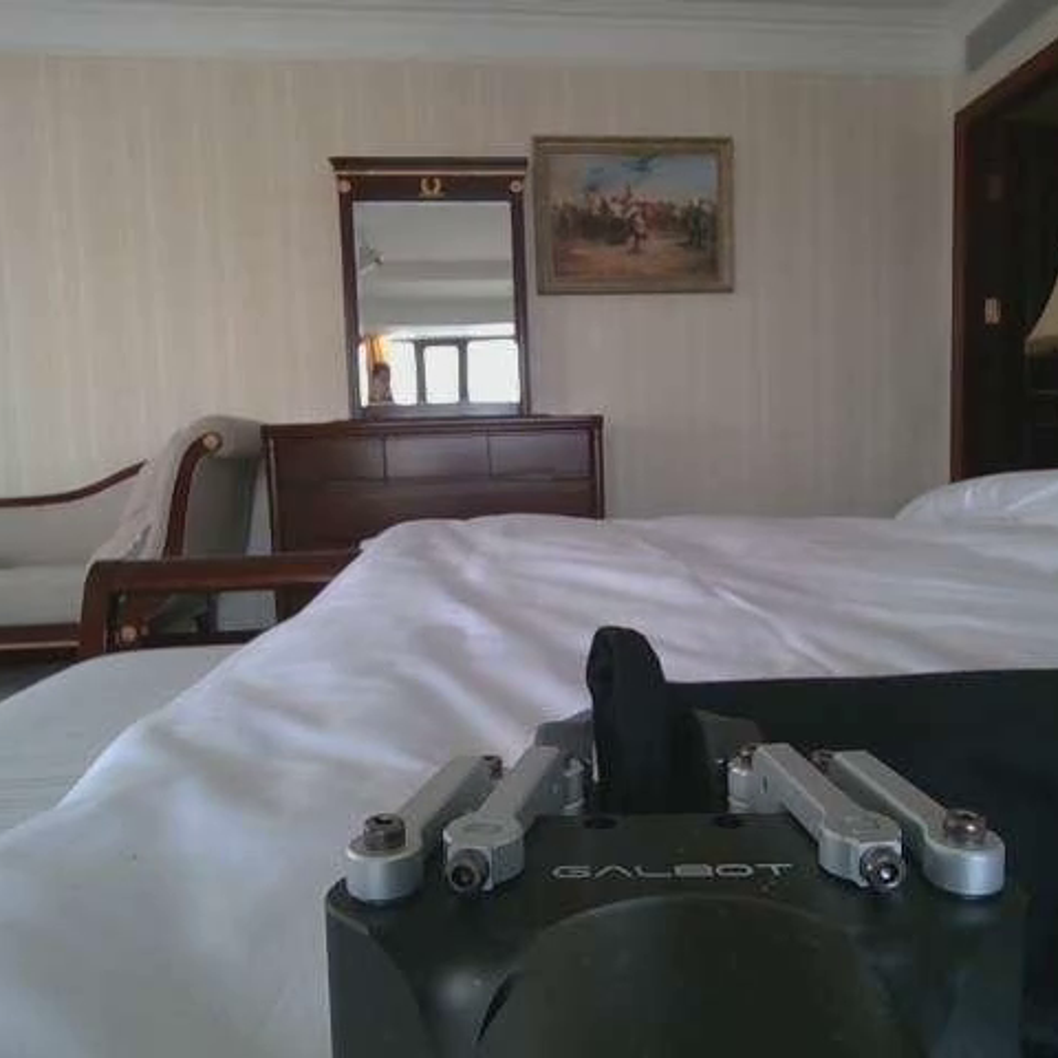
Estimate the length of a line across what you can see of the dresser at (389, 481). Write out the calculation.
Actual span ≈ 114.8 cm
Edge pixels: (268, 489), (601, 468)
Span in the image = √((601 - 268)² + (489 - 468)²) = 334 px
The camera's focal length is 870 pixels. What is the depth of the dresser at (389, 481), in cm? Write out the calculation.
Distance from the camera = focal length × actual span / span in the image = 870 × 114.8 / 334 = 299.0 cm
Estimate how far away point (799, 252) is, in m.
3.603
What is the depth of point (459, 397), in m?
3.456
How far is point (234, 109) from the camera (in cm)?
327.5
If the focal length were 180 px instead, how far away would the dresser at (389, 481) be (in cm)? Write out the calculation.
Distance from the camera = focal length × actual span / span in the image = 180 × 114.8 / 334 = 61.9 cm
